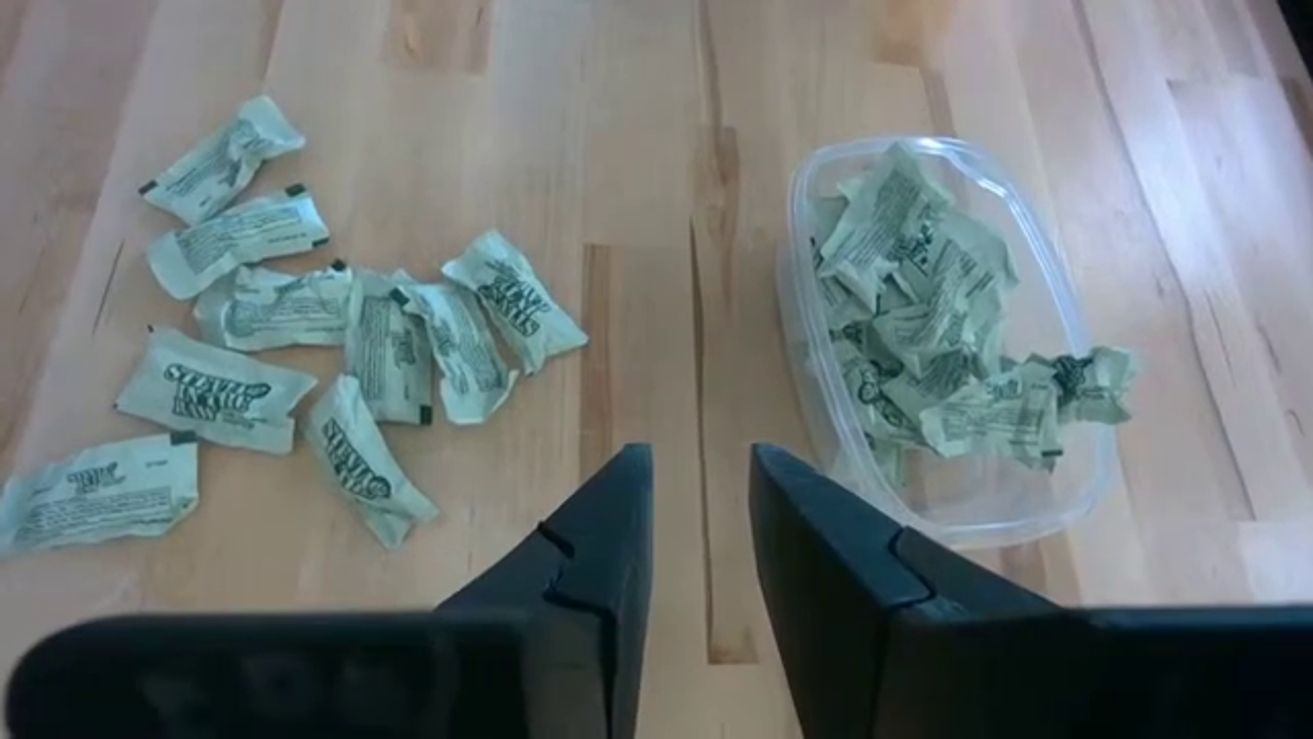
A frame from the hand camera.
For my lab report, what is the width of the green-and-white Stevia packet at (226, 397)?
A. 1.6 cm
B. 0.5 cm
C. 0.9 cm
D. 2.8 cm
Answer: D.
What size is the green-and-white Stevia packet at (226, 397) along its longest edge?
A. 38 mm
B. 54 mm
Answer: B.
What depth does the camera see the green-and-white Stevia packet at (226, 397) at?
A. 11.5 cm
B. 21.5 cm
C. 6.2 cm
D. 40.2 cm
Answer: B.
